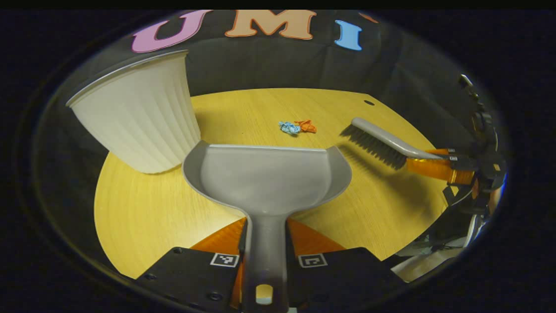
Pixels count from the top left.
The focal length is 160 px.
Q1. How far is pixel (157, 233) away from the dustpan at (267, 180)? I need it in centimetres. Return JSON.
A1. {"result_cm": 22.1}

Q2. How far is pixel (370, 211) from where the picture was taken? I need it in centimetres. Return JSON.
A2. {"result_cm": 24.6}

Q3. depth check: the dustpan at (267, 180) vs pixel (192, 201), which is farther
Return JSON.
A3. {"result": "pixel (192, 201)"}

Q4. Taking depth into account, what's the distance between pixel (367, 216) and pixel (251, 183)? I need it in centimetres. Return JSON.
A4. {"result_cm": 21.9}

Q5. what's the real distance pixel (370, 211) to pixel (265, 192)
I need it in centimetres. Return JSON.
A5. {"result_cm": 21.0}

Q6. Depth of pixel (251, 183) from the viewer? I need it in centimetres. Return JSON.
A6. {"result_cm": 19.7}

